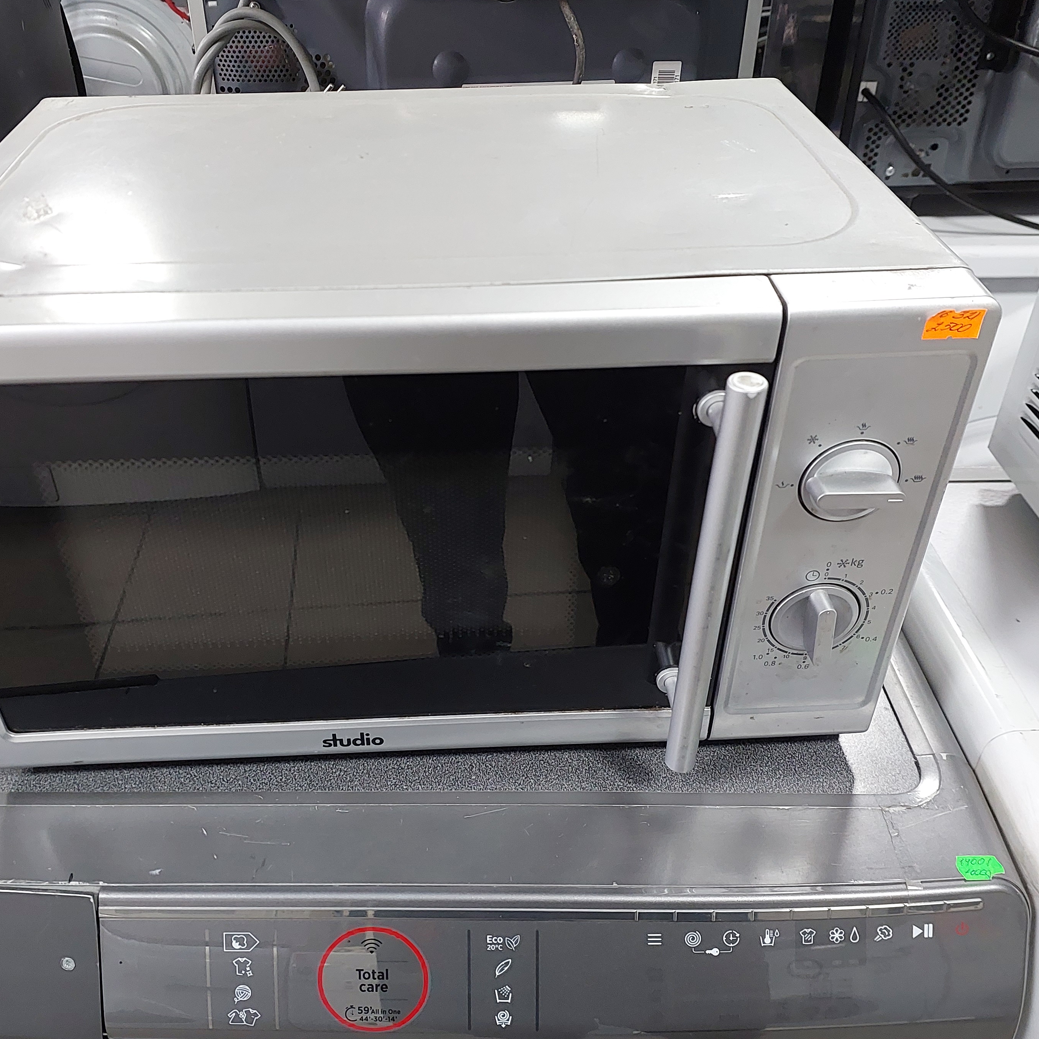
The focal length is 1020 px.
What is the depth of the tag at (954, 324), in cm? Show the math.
Edges: (924, 324), (981, 323)
Real size: about 2.2 cm
Size in the image = sqrt((981 - 924)^2 + (324 - 323)^2) = 57 px
Depth = focal length * real size / size in the image = 1020 * 2.2 / 57 = 39.4 cm
